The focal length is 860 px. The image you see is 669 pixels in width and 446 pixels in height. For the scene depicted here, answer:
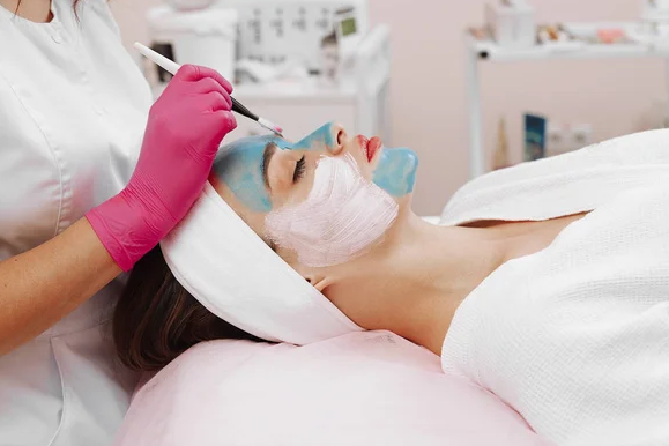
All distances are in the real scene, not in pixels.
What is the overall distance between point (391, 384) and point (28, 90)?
61cm

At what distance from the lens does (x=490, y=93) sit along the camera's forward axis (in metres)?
3.42

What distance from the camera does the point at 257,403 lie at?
41.8 inches

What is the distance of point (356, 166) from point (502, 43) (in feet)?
5.38

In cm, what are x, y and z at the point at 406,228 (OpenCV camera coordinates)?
(10, 1, 126)

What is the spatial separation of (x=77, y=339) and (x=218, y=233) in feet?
0.93

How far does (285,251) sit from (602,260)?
43 cm

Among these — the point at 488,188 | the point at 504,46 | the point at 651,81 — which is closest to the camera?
the point at 488,188

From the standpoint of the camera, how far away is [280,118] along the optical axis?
2.75 m

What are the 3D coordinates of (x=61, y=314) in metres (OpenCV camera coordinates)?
(-0.34, 0.12, 1.08)

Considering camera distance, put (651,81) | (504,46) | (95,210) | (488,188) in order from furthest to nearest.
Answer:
(651,81) > (504,46) > (488,188) > (95,210)

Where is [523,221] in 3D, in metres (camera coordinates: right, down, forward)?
(0.31, 0.00, 1.39)

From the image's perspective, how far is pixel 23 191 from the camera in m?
1.11

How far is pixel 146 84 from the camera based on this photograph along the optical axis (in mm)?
1475

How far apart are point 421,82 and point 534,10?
80 centimetres

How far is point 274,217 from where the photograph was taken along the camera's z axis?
1.21 metres

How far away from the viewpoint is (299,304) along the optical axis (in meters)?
1.20

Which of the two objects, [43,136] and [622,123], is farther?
[622,123]

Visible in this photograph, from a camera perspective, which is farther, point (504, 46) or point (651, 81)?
point (651, 81)

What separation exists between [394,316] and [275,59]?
1993 millimetres

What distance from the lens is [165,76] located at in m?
2.80

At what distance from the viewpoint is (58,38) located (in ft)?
4.07
